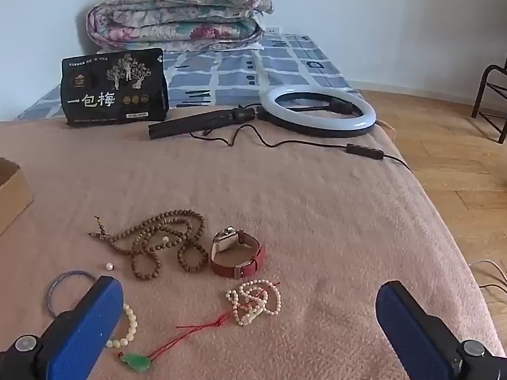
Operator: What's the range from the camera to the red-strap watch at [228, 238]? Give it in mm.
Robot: roughly 353 millimeters
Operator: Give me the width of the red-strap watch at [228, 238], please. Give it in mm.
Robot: roughly 60 millimeters
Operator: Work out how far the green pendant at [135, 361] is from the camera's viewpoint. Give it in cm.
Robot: roughly 24.5 centimeters
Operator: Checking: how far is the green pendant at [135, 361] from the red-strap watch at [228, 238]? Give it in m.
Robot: roughly 0.171 meters
